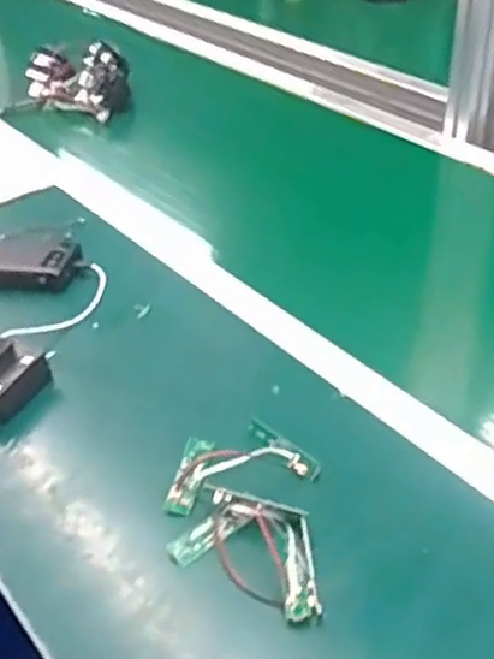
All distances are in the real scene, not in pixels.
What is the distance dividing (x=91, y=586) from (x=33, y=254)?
1.678 feet

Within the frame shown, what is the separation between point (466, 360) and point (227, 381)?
82.3 centimetres

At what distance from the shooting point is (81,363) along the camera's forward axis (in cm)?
80.6

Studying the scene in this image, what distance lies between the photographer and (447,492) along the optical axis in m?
0.647

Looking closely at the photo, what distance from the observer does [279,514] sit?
0.597 m

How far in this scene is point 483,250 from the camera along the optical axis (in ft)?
4.578

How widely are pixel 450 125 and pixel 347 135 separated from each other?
2.069 ft

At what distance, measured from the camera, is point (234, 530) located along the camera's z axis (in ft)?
1.998

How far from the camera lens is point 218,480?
2.112ft

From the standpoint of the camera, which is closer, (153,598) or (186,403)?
(153,598)

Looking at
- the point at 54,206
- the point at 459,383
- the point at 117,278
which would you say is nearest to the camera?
the point at 117,278

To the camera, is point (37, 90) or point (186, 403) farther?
point (37, 90)

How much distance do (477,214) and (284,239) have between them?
695mm

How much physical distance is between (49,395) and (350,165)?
1201 millimetres

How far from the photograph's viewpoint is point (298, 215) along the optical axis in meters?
1.950

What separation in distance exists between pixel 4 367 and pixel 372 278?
1.261 m

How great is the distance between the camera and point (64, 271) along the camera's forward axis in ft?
3.073

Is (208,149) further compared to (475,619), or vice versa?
(208,149)

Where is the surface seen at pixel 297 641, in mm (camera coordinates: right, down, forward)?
(36, 218, 528)

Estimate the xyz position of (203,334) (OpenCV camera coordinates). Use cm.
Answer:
(-4.5, 0.8, 83.7)

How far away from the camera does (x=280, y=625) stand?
540mm

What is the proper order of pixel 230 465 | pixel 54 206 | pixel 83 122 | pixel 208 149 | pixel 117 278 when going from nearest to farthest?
1. pixel 230 465
2. pixel 117 278
3. pixel 54 206
4. pixel 83 122
5. pixel 208 149

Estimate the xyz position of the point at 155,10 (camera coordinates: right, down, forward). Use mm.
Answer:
(-197, -674, 1838)
